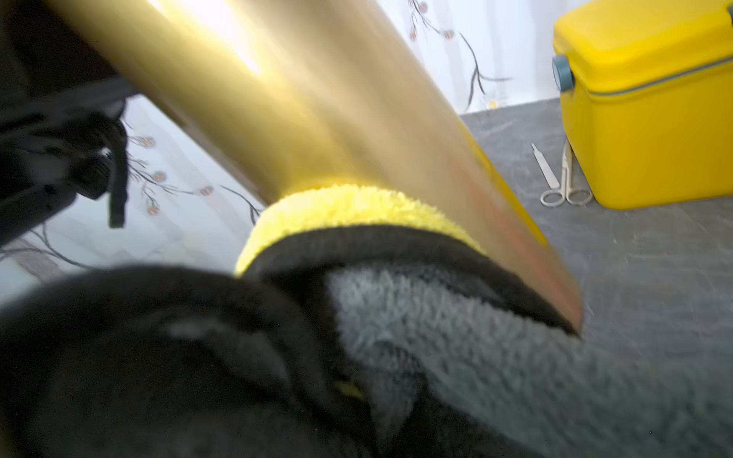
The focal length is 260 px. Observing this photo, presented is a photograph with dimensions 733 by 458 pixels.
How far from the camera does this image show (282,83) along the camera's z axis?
0.067m

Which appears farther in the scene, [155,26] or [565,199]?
[565,199]

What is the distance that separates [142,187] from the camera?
0.512 metres

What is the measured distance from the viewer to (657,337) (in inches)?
7.50

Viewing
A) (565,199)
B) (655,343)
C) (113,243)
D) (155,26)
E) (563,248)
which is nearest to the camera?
(155,26)

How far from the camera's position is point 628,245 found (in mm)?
244

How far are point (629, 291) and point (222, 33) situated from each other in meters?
0.315

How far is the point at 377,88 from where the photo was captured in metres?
0.076

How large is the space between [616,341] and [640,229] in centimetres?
11.8

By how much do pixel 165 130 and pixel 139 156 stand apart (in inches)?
2.64

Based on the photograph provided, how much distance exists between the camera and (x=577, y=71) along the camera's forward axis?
9.39 inches

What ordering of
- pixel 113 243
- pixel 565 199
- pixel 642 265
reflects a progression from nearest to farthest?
pixel 642 265 → pixel 565 199 → pixel 113 243

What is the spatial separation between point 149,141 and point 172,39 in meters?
0.597

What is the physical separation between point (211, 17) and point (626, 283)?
12.65 inches

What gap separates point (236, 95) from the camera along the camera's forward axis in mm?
67

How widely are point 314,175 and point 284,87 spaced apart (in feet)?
0.072

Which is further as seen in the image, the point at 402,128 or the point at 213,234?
the point at 213,234

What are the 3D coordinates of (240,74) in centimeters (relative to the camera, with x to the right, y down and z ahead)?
(-3.4, -3.5, 6.6)

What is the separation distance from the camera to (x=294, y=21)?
6.8cm

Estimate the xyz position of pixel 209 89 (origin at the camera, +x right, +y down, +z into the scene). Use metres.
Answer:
(-0.043, -0.033, 0.068)

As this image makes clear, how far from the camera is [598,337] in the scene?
0.207m

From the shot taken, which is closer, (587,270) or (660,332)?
(660,332)

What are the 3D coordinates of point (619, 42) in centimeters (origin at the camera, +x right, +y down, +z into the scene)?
(20.1, -13.6, 20.8)
